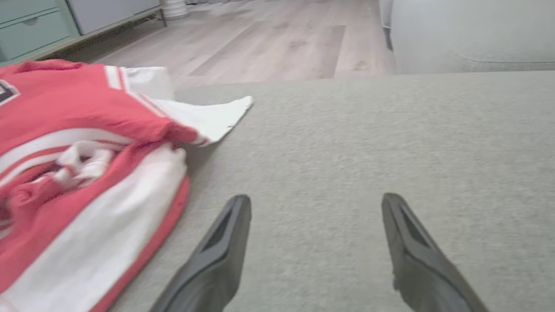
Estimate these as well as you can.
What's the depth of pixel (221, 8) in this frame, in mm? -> Somewhere near 3345 mm.
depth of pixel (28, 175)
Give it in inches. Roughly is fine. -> Depth: 8 in.
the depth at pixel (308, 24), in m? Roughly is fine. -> Pixel (308, 24) sits about 2.37 m away.
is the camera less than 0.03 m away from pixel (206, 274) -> no
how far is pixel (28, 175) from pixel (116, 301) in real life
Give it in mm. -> The distance is about 96 mm.
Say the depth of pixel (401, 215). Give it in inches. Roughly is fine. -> Roughly 4 in.
